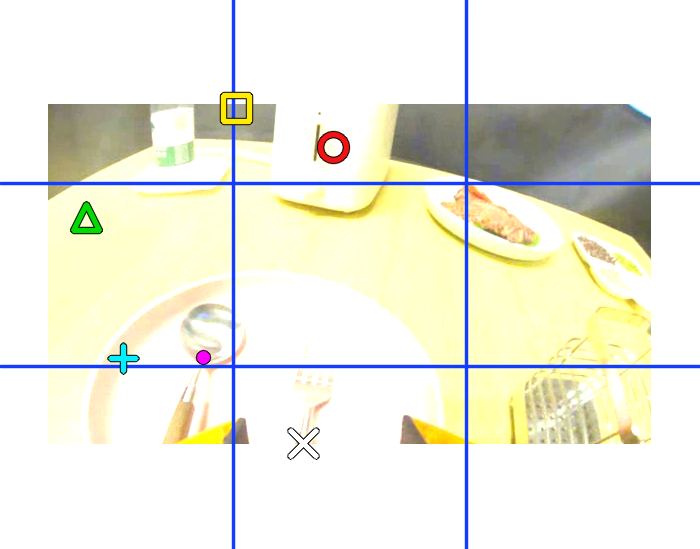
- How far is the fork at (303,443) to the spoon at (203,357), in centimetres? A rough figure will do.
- Measured in 3D, the distance from the fork at (303,443) to the spoon at (203,357) is 9 cm.
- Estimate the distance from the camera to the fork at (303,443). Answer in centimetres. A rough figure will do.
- Seen from the camera, the fork at (303,443) lies at a depth of 15 cm.
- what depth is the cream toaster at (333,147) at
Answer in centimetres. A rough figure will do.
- The depth of the cream toaster at (333,147) is 33 cm.
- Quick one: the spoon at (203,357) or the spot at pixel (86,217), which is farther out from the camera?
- In this photo, of the spot at pixel (86,217) and the spoon at (203,357), the more distant one is the spot at pixel (86,217).
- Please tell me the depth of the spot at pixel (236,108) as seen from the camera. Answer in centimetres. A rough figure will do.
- Relative to the camera, the spot at pixel (236,108) sits at a depth of 68 cm.
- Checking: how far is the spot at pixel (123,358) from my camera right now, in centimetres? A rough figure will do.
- The camera is separated from the spot at pixel (123,358) by 17 cm.
